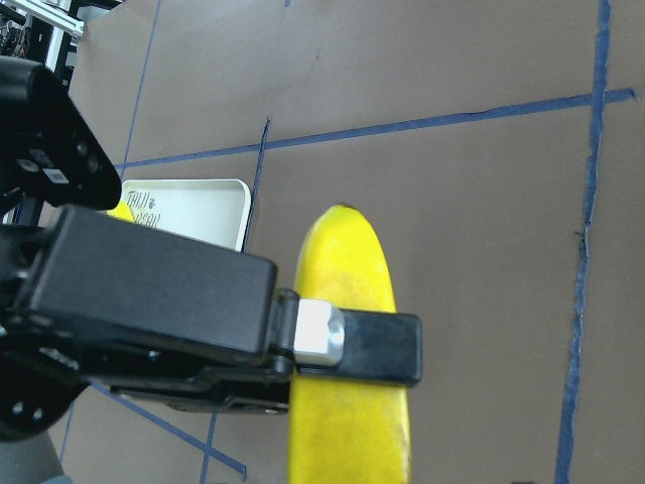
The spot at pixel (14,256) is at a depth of 5 in.
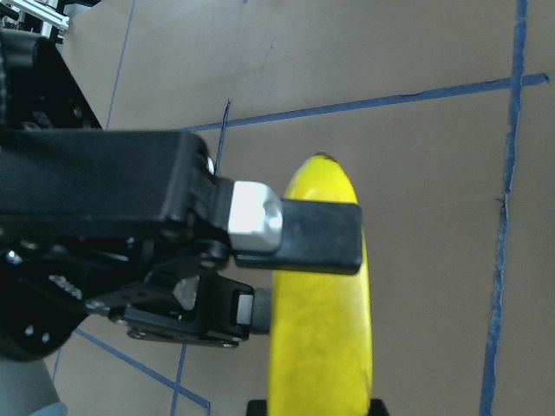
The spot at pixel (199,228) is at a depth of 5 in.
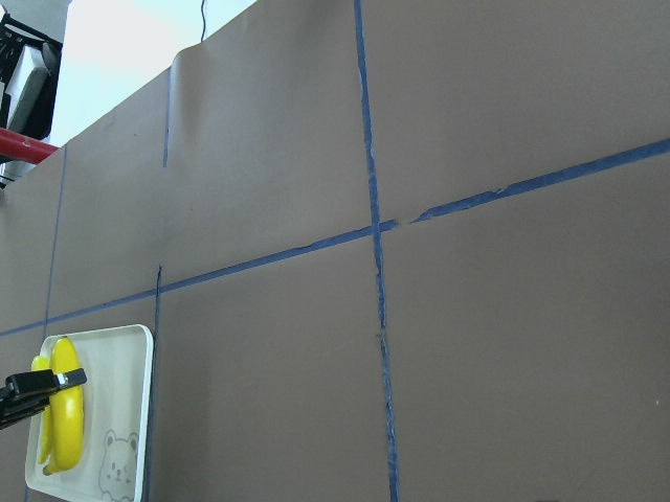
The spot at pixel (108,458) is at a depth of 29 in.
